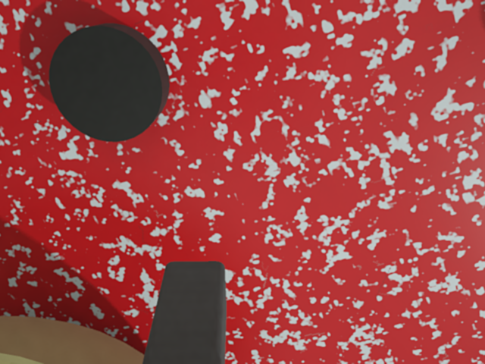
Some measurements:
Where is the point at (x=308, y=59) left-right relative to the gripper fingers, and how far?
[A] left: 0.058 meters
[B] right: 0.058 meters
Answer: [B] right: 0.058 meters
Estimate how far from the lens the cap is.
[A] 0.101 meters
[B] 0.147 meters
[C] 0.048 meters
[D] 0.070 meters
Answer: [B] 0.147 meters
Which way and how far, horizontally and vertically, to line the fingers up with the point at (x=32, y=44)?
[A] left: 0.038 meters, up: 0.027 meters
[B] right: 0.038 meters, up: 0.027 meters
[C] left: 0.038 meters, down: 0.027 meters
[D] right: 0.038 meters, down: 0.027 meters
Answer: [A] left: 0.038 meters, up: 0.027 meters
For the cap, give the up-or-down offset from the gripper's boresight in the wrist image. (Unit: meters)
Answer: Up: 0.018 meters.
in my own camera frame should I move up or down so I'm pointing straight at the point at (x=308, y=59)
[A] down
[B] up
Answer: [B] up
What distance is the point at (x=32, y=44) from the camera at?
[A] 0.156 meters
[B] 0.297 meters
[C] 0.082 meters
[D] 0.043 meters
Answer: [A] 0.156 meters
